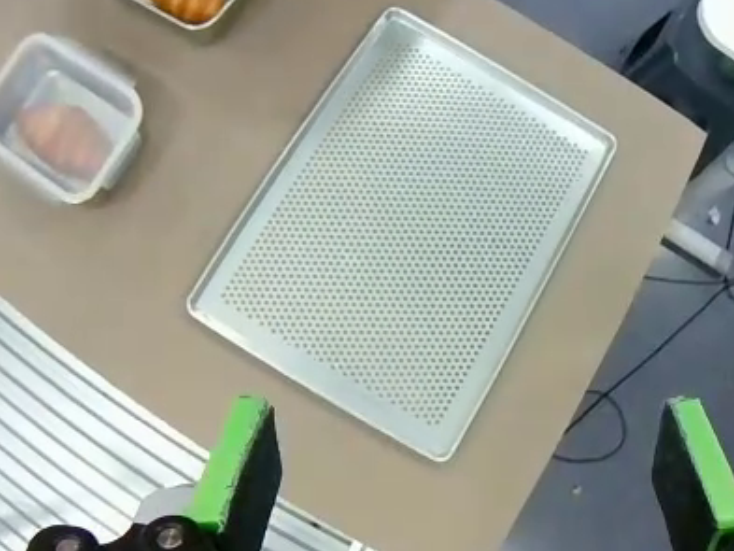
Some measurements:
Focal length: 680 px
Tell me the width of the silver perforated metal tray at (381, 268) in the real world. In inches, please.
12.1
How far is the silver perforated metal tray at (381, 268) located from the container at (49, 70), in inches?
17.6
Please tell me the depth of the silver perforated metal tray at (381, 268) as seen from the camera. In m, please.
0.688
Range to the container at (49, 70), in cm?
65.4
